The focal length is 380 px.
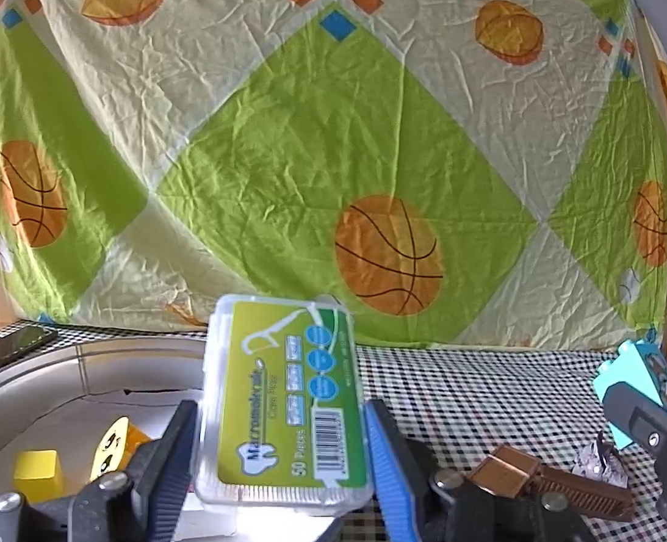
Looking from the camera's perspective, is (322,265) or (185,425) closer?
(185,425)

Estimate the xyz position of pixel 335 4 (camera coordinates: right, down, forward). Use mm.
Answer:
(17, -363, 413)

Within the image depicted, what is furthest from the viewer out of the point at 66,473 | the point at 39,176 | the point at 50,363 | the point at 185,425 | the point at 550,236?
the point at 550,236

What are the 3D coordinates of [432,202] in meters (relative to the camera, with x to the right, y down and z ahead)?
(0.132, -0.091, 0.478)

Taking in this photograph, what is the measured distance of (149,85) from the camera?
1.317 feet

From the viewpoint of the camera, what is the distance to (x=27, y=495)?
136mm

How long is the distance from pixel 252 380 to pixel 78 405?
26.0 centimetres

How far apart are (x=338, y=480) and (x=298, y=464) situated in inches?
0.49

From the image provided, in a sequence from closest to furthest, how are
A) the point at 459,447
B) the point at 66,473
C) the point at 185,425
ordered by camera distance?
the point at 185,425, the point at 66,473, the point at 459,447

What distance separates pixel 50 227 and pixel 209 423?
49.5 centimetres

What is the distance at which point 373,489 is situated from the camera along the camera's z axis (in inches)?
3.72

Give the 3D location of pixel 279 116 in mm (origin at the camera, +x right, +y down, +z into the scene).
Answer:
(-61, -192, 431)

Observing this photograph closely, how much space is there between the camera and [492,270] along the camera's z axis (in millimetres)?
511

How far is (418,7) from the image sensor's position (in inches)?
16.78

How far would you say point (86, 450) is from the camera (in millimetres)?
211

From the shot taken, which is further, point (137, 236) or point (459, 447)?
point (137, 236)

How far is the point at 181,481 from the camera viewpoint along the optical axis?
0.080m

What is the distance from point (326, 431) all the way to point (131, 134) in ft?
1.537

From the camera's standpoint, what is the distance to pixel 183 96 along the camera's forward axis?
1.350 feet

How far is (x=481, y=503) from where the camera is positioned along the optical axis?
0.065 metres

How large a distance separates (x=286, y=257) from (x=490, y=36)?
1.499 ft

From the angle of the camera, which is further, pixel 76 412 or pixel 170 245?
pixel 170 245

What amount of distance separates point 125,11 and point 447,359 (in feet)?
2.211
